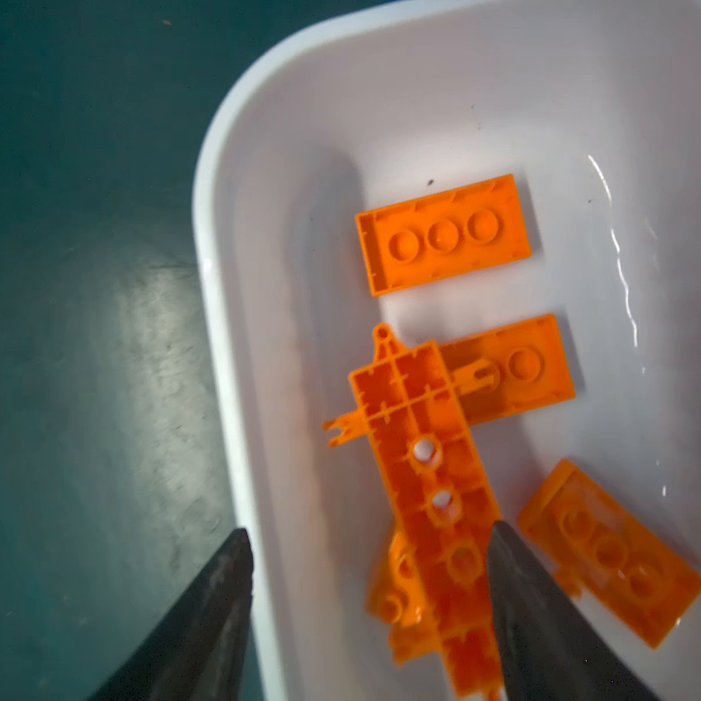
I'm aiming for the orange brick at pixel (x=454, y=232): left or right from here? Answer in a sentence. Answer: In this image, the orange brick at pixel (x=454, y=232) sits on the gripper's right.
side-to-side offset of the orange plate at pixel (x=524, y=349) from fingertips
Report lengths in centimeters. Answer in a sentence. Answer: The left-right offset of the orange plate at pixel (x=524, y=349) with respect to the end effector is 6.5 cm right.
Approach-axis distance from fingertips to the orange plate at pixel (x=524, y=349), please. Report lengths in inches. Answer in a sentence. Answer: The fingertips would draw even with the orange plate at pixel (x=524, y=349) after a forward move of 2.7 in.
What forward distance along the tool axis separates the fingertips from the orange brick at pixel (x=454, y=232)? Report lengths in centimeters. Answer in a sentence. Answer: Looking down the gripper's axis, the fingertips are behind the orange brick at pixel (x=454, y=232) by 9.3 cm.
